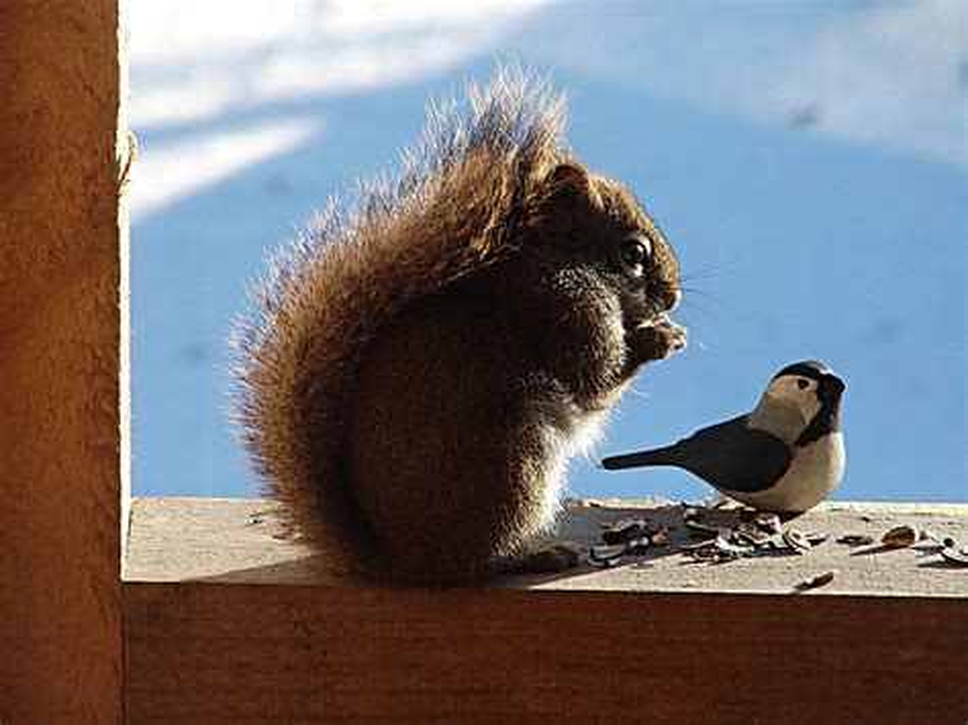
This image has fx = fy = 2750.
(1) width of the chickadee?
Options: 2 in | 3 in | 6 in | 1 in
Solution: 2 in
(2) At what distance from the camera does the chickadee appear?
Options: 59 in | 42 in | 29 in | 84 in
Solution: 42 in
